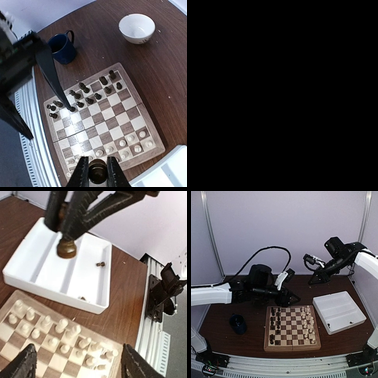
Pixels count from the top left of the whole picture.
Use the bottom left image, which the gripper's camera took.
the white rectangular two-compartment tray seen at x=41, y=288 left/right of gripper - left
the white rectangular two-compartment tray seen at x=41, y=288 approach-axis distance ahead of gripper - 0.236 m
